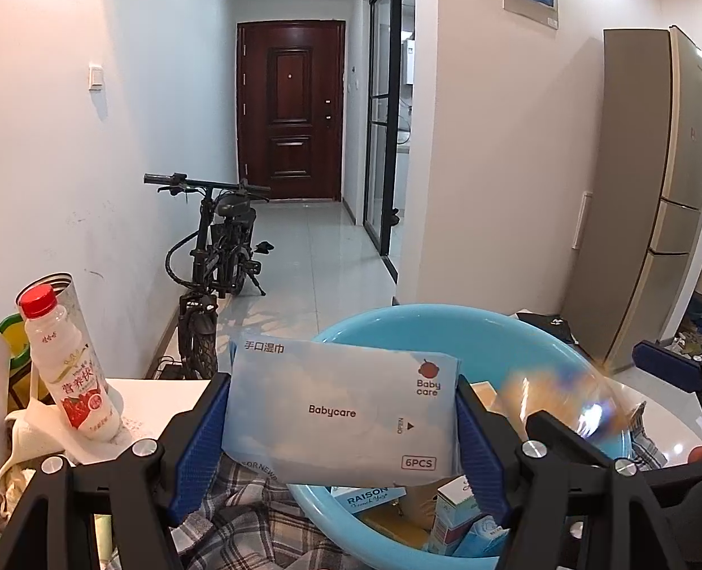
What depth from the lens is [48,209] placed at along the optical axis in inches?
26.01

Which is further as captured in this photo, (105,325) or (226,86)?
(226,86)

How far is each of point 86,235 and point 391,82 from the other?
2.031m

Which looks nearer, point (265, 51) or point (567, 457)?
point (567, 457)

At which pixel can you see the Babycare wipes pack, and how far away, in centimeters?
(338,413), 9.8 centimeters

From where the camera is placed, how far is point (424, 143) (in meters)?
1.379

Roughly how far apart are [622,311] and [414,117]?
1376 mm

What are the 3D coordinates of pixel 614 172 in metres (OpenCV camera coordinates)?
(1.301, -0.548, 1.271)

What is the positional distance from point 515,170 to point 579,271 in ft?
2.328

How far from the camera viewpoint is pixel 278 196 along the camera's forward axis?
12.586ft

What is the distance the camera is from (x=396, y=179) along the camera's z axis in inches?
98.08

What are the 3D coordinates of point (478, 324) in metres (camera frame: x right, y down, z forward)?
(0.144, 0.044, 0.370)

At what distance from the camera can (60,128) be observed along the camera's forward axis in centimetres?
65.6

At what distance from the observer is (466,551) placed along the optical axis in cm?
19.6

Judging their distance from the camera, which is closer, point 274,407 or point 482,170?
point 274,407

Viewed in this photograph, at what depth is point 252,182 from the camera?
3741 mm

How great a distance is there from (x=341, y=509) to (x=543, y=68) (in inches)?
68.55

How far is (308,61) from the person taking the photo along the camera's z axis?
319.3 centimetres
